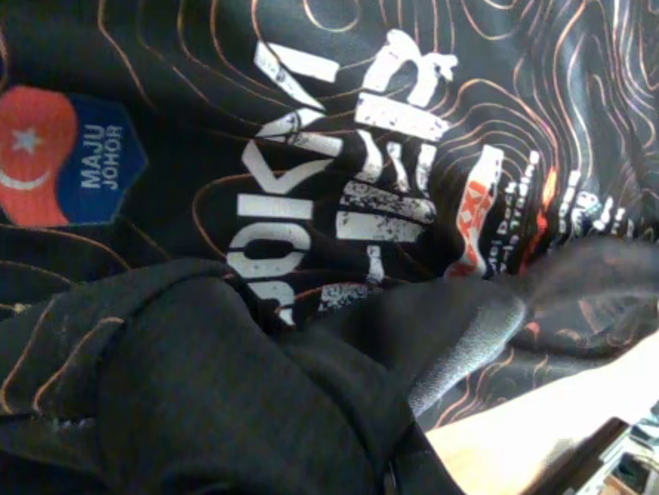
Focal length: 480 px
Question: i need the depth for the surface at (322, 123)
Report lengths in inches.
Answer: 7.0 inches

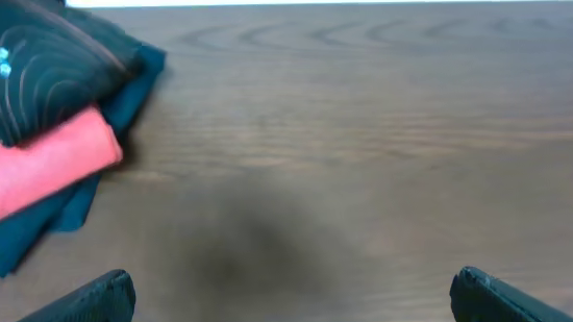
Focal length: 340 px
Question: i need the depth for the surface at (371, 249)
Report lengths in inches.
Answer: 12.7 inches

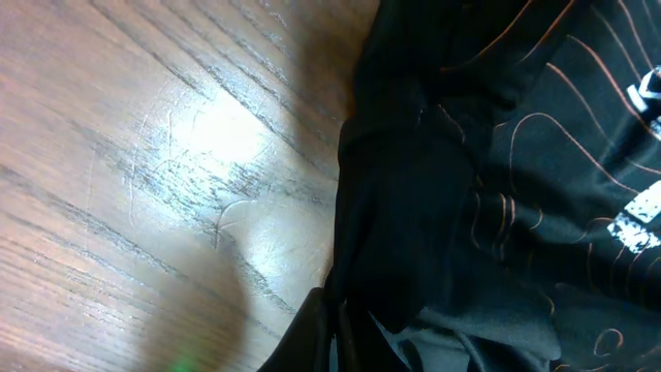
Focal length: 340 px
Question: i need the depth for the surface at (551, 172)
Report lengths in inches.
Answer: 5.4 inches

